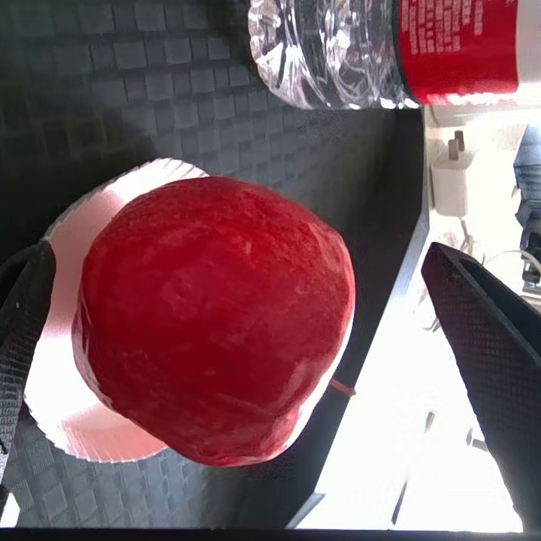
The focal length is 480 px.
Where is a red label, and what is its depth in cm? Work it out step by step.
Pixel: (456, 32)
Edges: (400, 52), (515, 52)
Size in pixels = 515 - 400 = 115 px
True size ≈ 3.2 cm
Distance = focal length × true size / size in pixels = 480 × 3.2 / 115 = 13.4 cm
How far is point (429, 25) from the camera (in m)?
0.144
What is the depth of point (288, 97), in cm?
20.3
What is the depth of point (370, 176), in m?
0.291
